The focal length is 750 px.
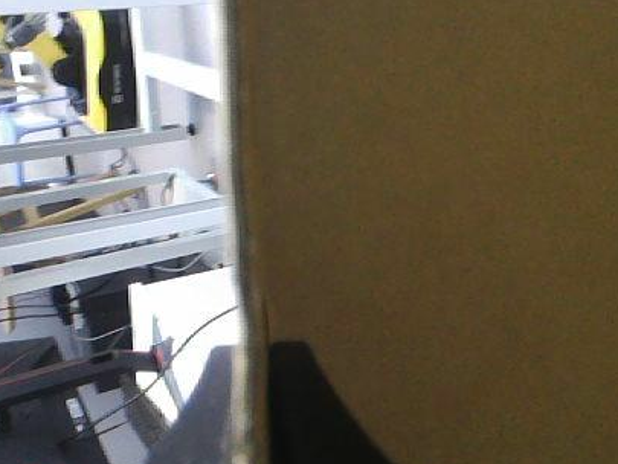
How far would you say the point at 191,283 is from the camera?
5.785 feet

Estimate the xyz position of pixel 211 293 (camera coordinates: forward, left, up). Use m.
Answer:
(1.715, 0.223, -0.141)

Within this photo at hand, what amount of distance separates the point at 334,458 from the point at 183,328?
154.4 centimetres

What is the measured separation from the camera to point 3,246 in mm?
2120

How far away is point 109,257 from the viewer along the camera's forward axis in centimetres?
239.1

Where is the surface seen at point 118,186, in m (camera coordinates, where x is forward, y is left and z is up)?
(3.027, 0.778, 0.184)

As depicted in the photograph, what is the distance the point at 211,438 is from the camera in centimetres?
8.7

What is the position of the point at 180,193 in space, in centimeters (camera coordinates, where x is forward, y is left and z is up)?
(268.5, 46.1, 14.0)

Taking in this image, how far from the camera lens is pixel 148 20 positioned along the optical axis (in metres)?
2.65

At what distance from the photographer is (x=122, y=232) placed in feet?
7.62

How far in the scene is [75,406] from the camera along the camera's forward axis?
178.9 centimetres

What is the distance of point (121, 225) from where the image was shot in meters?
2.31

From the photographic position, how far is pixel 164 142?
2.78m
